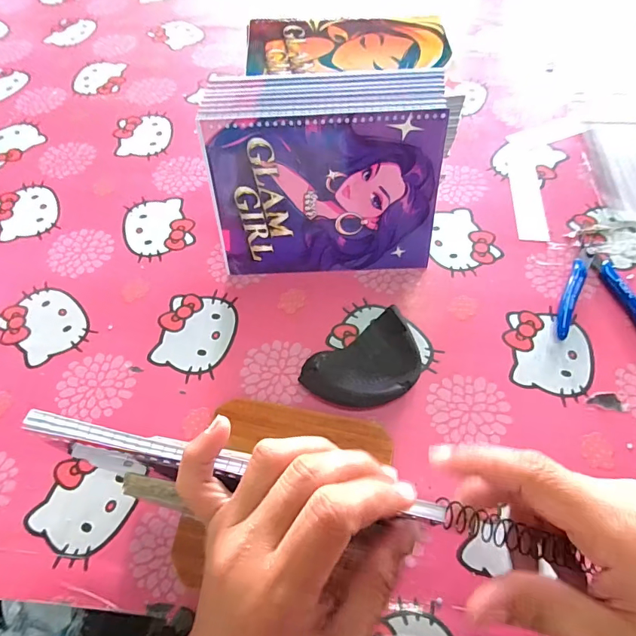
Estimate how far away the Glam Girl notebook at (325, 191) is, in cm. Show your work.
Edges: (214, 196), (439, 185)
Physical size ≈ 20.3 cm
Apparent size = √((439 - 214)² + (196 - 185)²) = 225 px
Focal length ≈ 430 px
Distance from the camera = focal length × physical size / apparent size = 430 × 20.3 / 225 = 38.8 cm
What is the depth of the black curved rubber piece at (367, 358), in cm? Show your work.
Edges: (303, 388), (406, 322)
Physical size ≈ 10.3 cm
Apparent size = √((406 - 303)² + (388 - 322)²) = 122 px
Distance from the camera = focal length × physical size / apparent size = 430 × 10.3 / 122 = 36.3 cm
